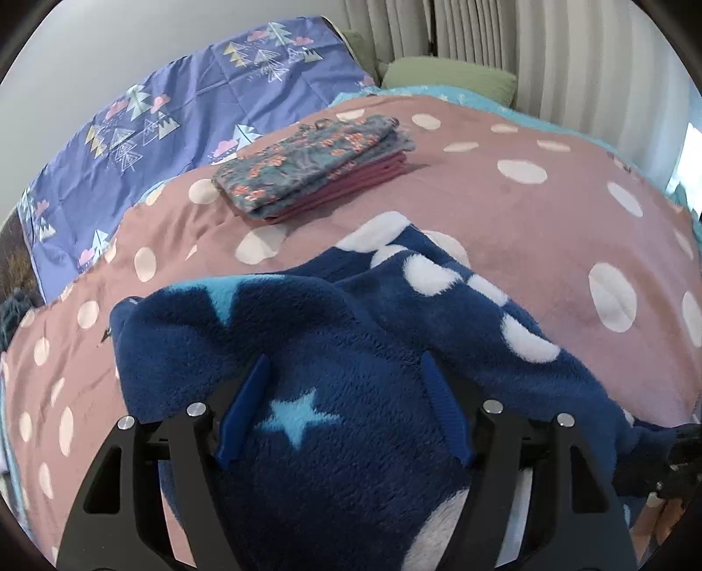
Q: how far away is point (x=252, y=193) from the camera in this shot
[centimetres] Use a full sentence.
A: Point (x=252, y=193) has a depth from the camera of 26.0 cm.
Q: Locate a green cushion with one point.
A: (x=448, y=75)
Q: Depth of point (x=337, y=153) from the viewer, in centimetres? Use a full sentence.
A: Looking through the camera, point (x=337, y=153) is about 28.4 cm away.
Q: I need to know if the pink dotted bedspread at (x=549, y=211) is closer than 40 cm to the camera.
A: Yes.
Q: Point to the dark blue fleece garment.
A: (x=334, y=352)
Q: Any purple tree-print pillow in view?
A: Yes.
